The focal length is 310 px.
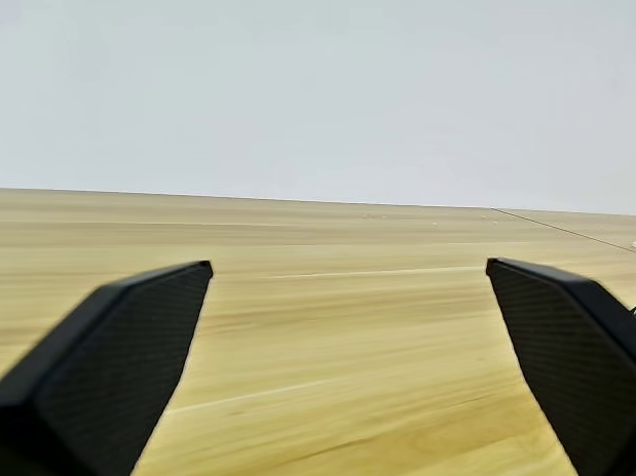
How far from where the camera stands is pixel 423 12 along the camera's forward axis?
0.67m

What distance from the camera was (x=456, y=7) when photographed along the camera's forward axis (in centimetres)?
68.2

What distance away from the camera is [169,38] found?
54.4 cm

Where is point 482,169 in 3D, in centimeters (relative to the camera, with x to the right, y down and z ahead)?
(43.7, -18.1, 83.6)

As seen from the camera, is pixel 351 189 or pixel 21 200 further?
pixel 351 189

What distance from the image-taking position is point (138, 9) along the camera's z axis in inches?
20.36

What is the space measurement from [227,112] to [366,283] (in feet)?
1.46

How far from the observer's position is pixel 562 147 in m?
0.87

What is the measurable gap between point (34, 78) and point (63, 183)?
0.17 m

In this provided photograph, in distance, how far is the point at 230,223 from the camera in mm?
539

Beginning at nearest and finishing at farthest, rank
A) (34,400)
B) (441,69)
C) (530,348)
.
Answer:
(34,400)
(530,348)
(441,69)

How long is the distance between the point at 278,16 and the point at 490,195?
679mm

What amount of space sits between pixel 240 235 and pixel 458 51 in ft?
2.10

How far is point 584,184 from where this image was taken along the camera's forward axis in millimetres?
933

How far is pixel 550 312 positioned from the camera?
0.07 metres

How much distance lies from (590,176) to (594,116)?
17.6 cm

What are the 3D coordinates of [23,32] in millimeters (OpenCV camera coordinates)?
(-448, -313, 482)

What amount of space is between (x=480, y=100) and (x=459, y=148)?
0.12 metres

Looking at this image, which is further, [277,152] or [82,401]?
[277,152]

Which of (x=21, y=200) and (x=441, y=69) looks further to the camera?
(x=441, y=69)

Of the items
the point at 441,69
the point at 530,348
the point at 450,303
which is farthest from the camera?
the point at 441,69

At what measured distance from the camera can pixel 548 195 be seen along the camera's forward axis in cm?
91.4

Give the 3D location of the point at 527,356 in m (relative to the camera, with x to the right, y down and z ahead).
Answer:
(0.053, 0.030, 0.077)
